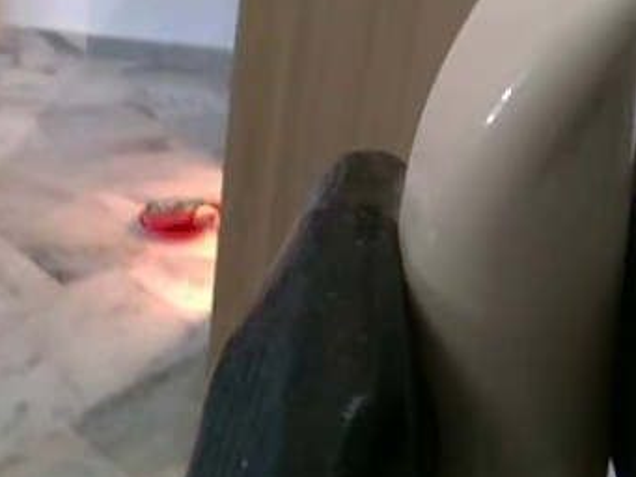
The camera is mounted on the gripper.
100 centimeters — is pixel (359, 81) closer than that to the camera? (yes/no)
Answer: Yes
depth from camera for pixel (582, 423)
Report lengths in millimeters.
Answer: ~70 millimeters
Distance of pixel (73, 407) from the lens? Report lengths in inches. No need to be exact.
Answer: ~51 inches
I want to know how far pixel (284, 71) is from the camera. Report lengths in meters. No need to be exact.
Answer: ~0.86 meters
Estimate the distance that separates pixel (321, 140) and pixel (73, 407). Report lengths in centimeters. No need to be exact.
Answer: ~68 centimeters
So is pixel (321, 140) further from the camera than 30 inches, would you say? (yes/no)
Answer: Yes
